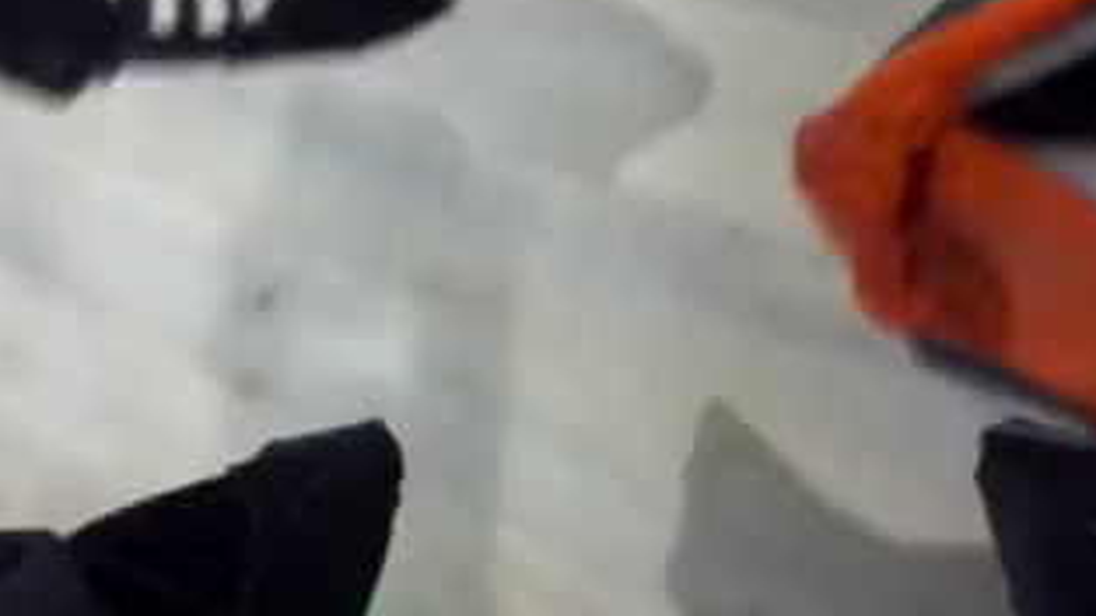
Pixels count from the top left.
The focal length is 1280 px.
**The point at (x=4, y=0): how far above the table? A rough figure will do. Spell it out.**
Fifteen centimetres

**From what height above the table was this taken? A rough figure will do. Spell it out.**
Twenty-six centimetres

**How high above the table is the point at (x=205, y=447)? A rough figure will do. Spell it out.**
Zero centimetres

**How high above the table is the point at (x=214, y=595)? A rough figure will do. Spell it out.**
Eighteen centimetres

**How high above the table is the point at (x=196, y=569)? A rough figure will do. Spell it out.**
Eighteen centimetres

